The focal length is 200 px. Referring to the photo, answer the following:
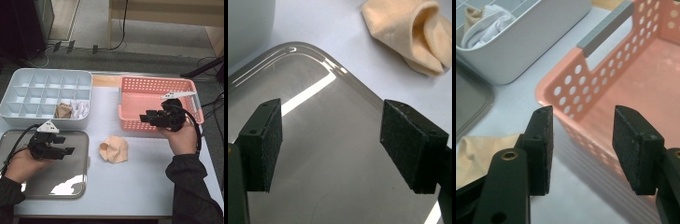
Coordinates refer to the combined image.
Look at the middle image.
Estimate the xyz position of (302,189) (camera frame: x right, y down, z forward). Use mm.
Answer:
(-23, 48, 124)

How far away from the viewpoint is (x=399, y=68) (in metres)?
0.190

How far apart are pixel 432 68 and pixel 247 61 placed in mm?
152

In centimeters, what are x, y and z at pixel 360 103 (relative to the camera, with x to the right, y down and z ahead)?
(1.5, -0.6, 16.2)

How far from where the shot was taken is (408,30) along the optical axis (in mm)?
162

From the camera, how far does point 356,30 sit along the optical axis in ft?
0.643

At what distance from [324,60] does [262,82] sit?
55 mm

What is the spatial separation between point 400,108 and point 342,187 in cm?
7.6

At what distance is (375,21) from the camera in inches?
7.61

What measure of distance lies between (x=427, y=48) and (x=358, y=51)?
5.9cm

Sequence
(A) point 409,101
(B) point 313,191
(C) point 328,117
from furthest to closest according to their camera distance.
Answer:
(A) point 409,101, (C) point 328,117, (B) point 313,191

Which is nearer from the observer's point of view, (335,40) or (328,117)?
(328,117)

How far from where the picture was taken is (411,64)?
19.1cm

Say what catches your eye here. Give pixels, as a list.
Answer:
- sock (415, 36)

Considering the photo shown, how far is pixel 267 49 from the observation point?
15.9 centimetres

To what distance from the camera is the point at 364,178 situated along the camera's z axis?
139 millimetres

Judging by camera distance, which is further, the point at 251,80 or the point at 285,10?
the point at 285,10

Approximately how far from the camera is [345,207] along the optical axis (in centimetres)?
12.7
